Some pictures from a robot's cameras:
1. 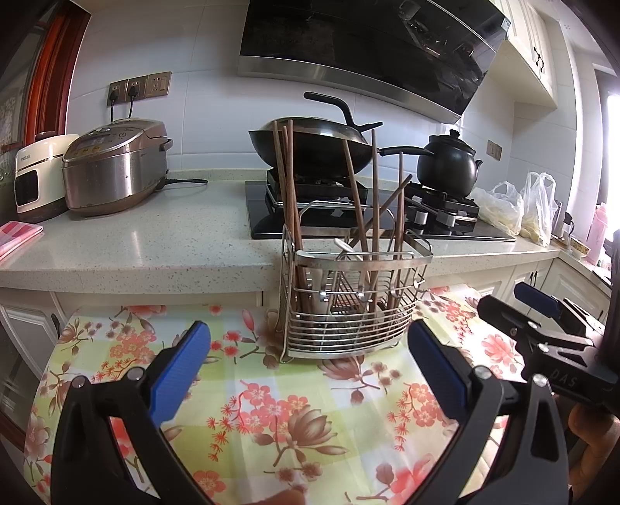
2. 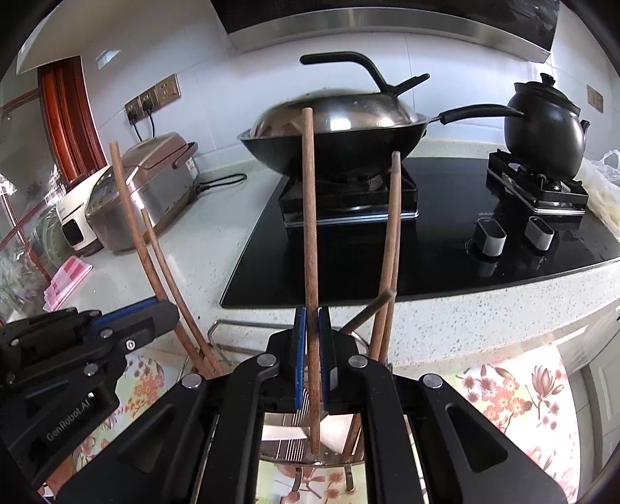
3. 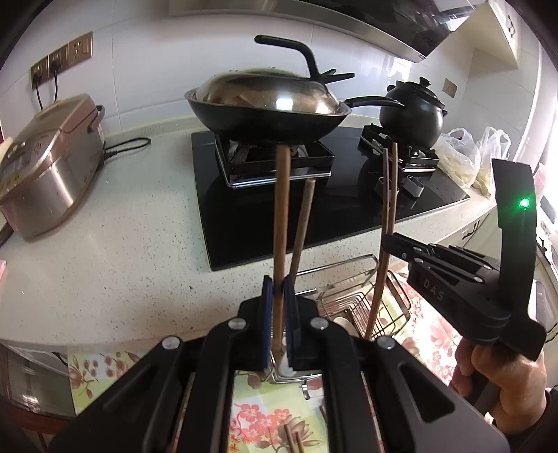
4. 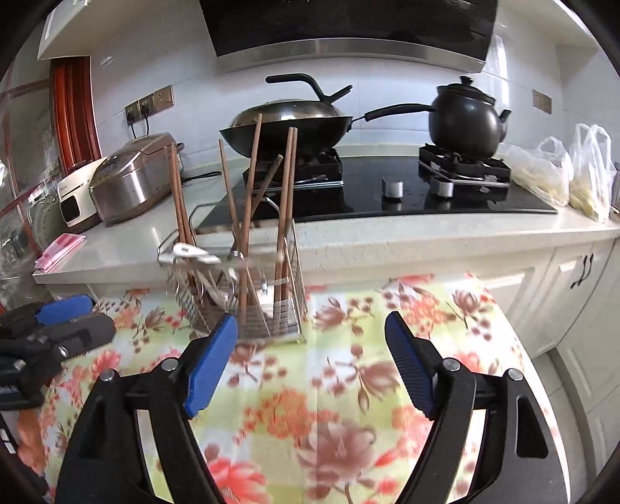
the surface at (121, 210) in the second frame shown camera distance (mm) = 376
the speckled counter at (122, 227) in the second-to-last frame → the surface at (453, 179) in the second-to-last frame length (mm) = 930
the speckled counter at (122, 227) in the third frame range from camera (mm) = 285
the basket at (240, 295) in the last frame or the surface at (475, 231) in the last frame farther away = surface at (475, 231) in the last frame
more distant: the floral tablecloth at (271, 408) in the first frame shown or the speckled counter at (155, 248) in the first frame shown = speckled counter
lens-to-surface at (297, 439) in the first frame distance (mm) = 176
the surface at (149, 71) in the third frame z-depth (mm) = 398
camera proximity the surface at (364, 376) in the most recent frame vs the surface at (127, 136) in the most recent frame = surface at (364, 376) in the most recent frame
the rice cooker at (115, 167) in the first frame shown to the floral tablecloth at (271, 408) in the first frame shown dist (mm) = 500
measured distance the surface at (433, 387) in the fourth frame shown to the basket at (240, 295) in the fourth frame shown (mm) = 211
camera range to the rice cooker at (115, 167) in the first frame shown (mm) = 336
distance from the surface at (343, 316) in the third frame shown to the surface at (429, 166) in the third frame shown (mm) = 573
